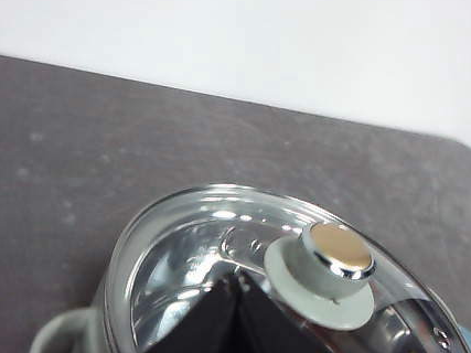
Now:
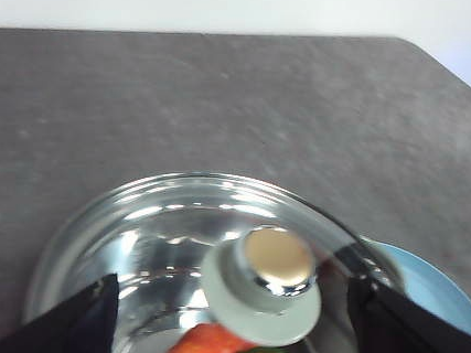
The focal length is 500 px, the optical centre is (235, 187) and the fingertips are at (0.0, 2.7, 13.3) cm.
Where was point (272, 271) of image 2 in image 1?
[334, 255]
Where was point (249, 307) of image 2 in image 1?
[310, 290]
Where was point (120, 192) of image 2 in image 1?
[199, 192]
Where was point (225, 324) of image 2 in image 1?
[287, 303]
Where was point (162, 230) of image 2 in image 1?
[228, 238]
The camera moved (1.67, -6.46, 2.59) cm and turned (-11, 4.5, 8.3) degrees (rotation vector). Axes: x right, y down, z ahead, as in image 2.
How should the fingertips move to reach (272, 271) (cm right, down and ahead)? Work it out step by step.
Same point in image 1: (334, 255)
Lens distortion: small
Corrected for the turn = (334, 255) rotated by (11, -4.5, -8.3) degrees = (295, 147)
Shift in y = 147 - 271 = -124 px
Pixels from centre = 147 - 187 = -40 px
Depth = (focal length * move down - pixels from centre * move ahead) / shift = (500 * (-6.46) - (-40) * 2.59) / (-124) = (-3230 - (-103.6)) / (-124) = -3126.4 / (-124) = 25.2 cm
Right of the camera = (x - centre x) * depth / focal length = (272 - 235) * 25.2 / 500 = 1.9 cm
Down from the camera = (y - centre y) * depth / focal length = (271 - 187) * 25.2 / 500 = 4.2 cm
Offset = (right, down, depth) - fingertips = (1.9, 4.2, 25.2) - (0.0, 2.7, 13.3) = (1.9, 1.5, 11.9) cm
Would closing now pinch that exact spot? no
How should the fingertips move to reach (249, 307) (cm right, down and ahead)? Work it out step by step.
Same point in image 1: (310, 290)
Lens distortion: small
Corrected for the turn = (310, 290) rotated by (11, -4.5, -8.3) degrees = (276, 184)
Shift in y = 184 - 307 = -123 px
Pixels from centre = 184 - 187 = -3 px
Depth = (focal length * move down - pixels from centre * move ahead) / shift = (500 * (-6.46) - (-3) * 2.59) / (-123) = (-3230 - (-7.77)) / (-123) = -3222.23 / (-123) = 26.2 cm
Right of the camera = (x - centre x) * depth / focal length = (249 - 235) * 26.2 / 500 = 0.7 cm
Down from the camera = (y - centre y) * depth / focal length = (307 - 187) * 26.2 / 500 = 6.3 cm
Offset = (right, down, depth) - fingertips = (0.7, 6.3, 26.2) - (0.0, 2.7, 13.3) = (0.7, 3.6, 12.9) cm
Would closing now pinch that exact spot? no
